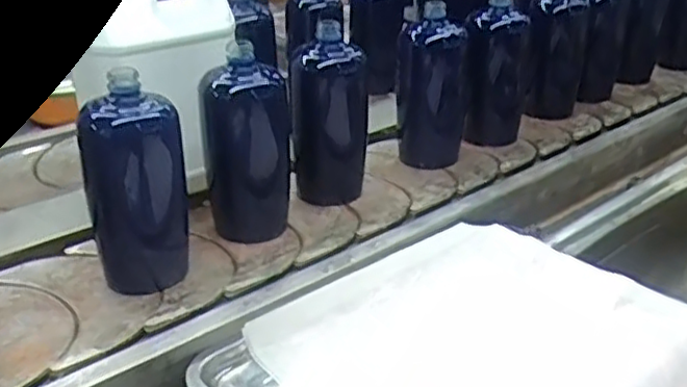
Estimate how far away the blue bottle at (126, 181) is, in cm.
62.1
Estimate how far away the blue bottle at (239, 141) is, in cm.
70.7
